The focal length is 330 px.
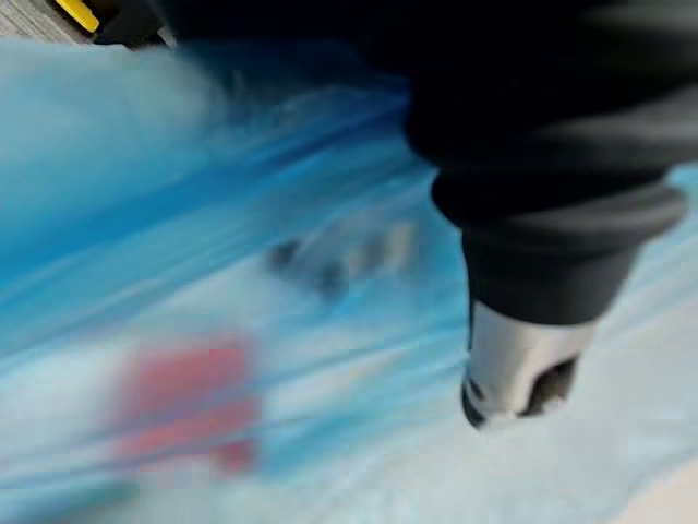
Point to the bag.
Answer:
[219,197]

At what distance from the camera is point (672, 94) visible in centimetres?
13.0

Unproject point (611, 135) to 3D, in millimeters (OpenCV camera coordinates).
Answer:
(106, -57, 140)

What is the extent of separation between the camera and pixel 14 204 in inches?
7.41

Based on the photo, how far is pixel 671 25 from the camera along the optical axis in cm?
10.9

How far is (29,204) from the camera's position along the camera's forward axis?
0.183 metres

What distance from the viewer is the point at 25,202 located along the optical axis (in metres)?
0.181

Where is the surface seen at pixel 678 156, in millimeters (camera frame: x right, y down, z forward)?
(139, -50, 143)

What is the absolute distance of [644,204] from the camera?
0.502 feet

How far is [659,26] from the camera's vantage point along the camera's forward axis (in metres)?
0.114

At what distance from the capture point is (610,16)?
0.389 ft
